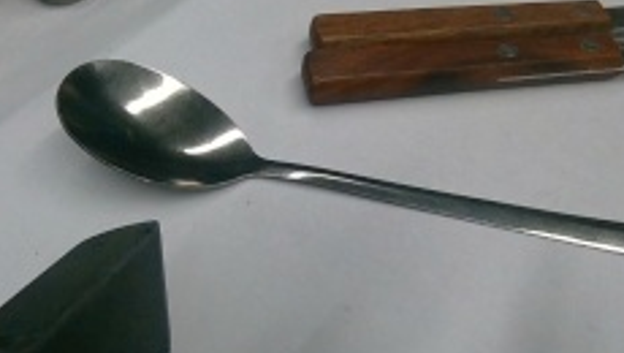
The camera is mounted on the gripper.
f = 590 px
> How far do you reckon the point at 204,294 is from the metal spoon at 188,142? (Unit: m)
About 0.042 meters, straight-line.
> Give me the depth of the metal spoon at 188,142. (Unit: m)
It's roughly 0.159 meters from the lens.
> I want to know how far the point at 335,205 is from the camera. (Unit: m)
The depth is 0.156 meters.
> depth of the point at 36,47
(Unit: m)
Close to 0.199 meters.
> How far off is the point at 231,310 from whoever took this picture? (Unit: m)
It's about 0.137 meters away.
